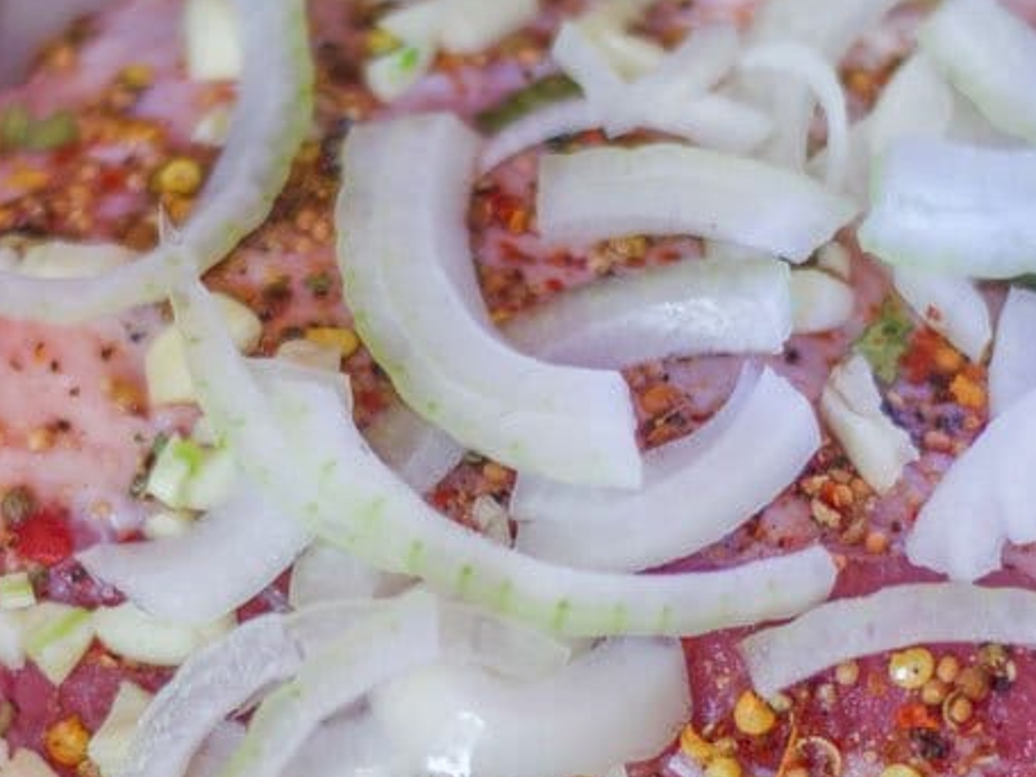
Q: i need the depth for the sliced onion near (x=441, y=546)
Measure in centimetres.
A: 25.7 centimetres
